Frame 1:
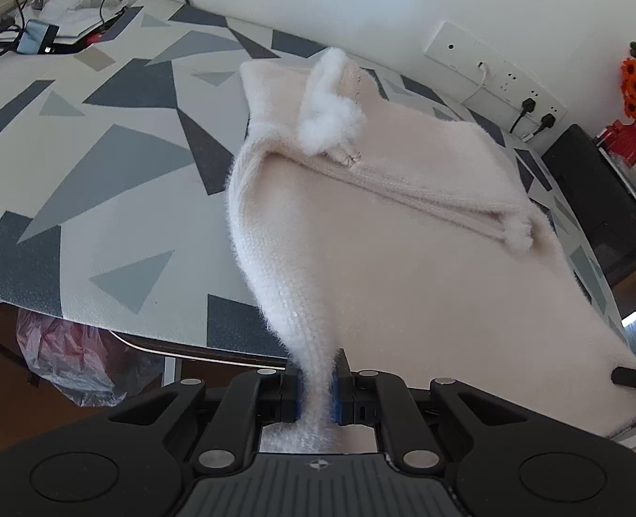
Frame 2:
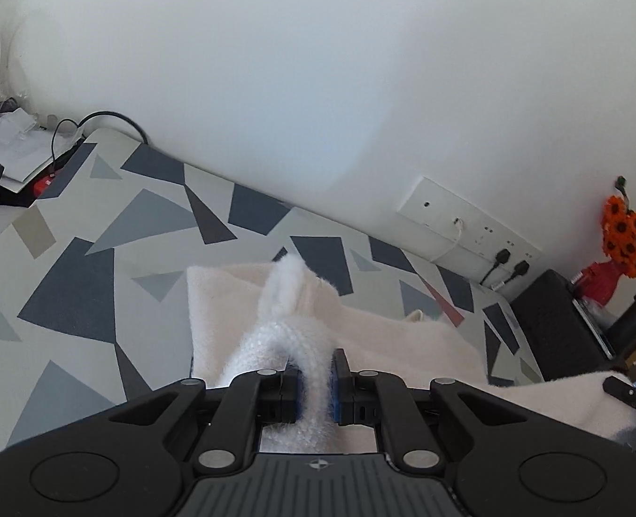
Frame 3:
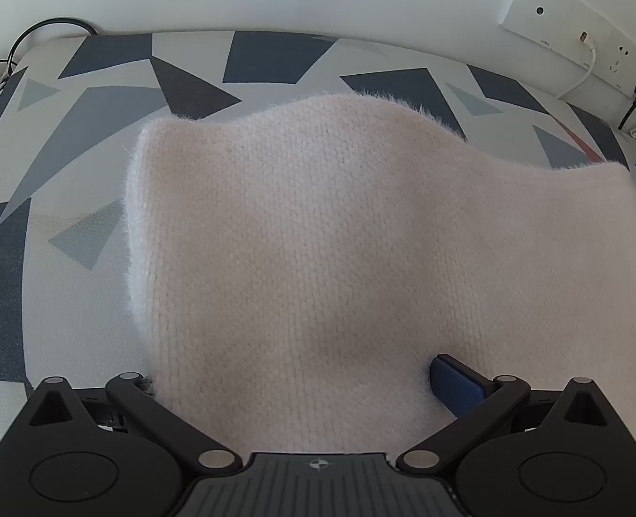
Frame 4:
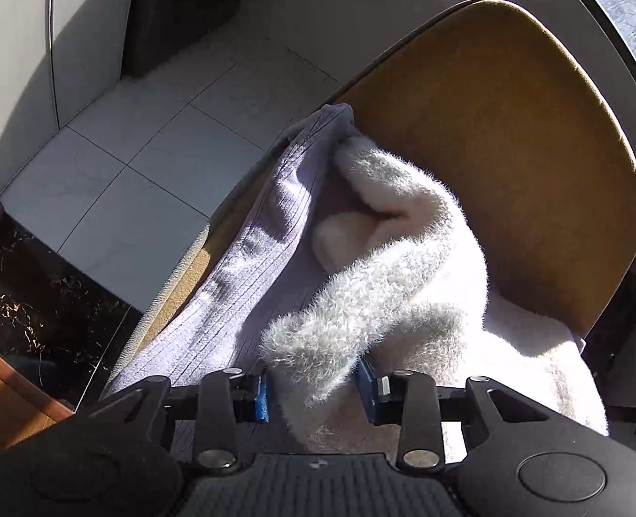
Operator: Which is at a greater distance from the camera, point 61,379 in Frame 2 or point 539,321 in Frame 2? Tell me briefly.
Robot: Point 539,321 in Frame 2.
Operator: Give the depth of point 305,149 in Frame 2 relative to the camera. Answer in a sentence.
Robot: It's 0.572 m away.
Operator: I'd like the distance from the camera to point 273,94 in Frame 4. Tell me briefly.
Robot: Estimated at 1.093 m.
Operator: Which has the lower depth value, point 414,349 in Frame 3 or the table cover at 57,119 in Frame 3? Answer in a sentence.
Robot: It looks like point 414,349 in Frame 3 is nearer.
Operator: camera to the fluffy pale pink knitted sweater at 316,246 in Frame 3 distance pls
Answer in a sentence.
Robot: That's 0.136 m.
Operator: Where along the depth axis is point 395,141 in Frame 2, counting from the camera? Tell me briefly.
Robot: Somewhere near 0.572 m.
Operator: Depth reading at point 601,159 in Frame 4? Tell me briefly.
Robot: Around 0.316 m.
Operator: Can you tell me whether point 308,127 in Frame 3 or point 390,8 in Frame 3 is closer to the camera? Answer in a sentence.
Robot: Point 308,127 in Frame 3 is in front.
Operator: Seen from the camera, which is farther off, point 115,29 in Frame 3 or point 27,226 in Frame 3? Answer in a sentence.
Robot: Point 115,29 in Frame 3 sits farther back.
